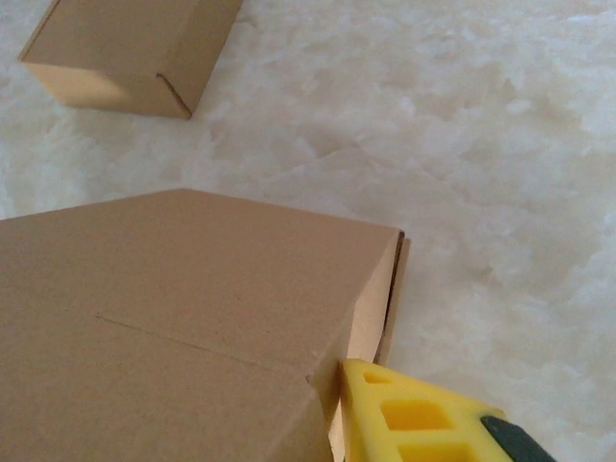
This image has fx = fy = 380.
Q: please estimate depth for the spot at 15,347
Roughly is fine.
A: 3 inches.
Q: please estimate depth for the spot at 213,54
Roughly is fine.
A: 13 inches.
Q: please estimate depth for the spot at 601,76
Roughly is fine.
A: 11 inches.
